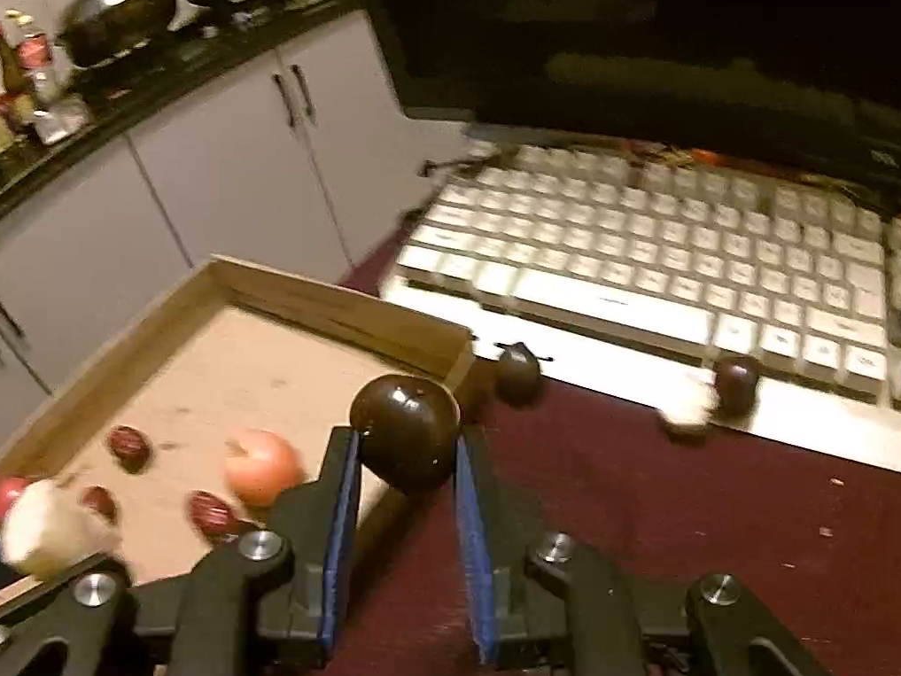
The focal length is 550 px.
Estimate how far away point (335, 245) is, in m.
1.338
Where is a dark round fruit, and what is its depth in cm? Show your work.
Pixel: (406, 421)
Opposite edges: (393, 486), (411, 376)
Apparent span = √((411 − 393)² + (486 − 376)²) = 111 px
Actual span ≈ 2.5 cm
Depth = focal length × actual span ÷ apparent span = 550 × 2.5 ÷ 111 = 12.4 cm
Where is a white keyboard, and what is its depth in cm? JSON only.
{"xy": [558, 221], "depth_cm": 30.6}
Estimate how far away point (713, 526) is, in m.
0.185
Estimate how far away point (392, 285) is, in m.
0.339
